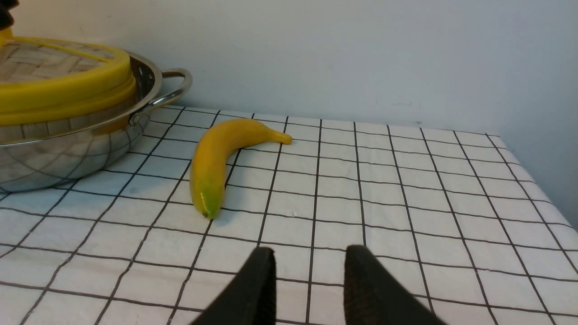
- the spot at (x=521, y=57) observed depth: 21 in.
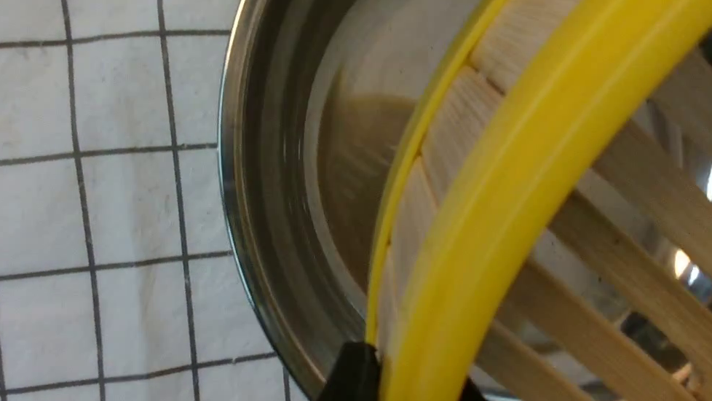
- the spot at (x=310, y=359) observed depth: 9 in.
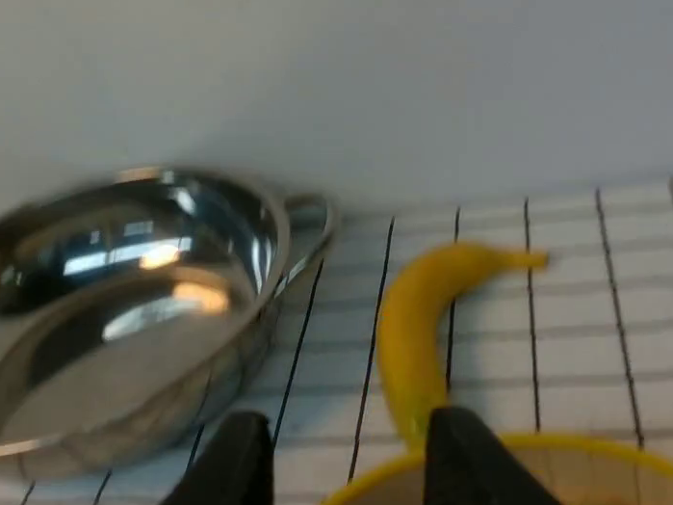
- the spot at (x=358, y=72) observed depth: 23 in.
